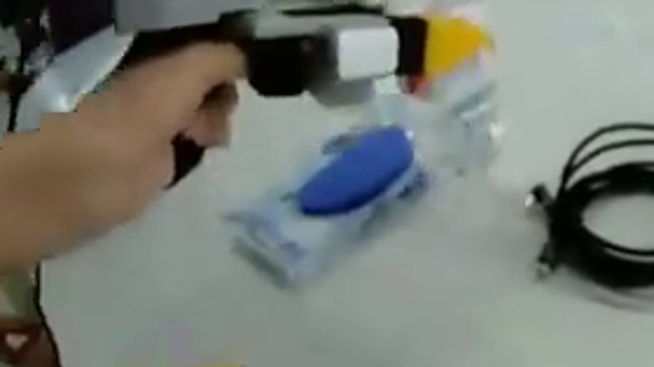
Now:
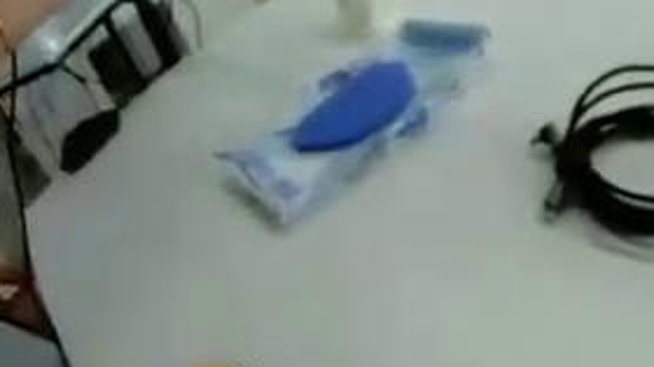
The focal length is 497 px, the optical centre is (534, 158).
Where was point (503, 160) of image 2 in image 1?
[498, 219]
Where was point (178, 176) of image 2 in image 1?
[187, 237]
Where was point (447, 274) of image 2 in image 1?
[448, 330]
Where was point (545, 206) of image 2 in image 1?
[539, 263]
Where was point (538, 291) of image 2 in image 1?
[534, 343]
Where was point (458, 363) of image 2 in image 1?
out of view
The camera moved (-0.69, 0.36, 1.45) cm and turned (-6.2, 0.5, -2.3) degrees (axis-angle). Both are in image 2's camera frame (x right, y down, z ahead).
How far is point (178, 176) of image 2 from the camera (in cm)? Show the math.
Same point in image 1: (187, 237)
Lens distortion: too large to triangulate
Depth ≈ 34.0 cm
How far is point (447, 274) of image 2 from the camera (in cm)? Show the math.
Same point in image 1: (448, 330)
Lens distortion: too large to triangulate
Depth ≈ 24.3 cm
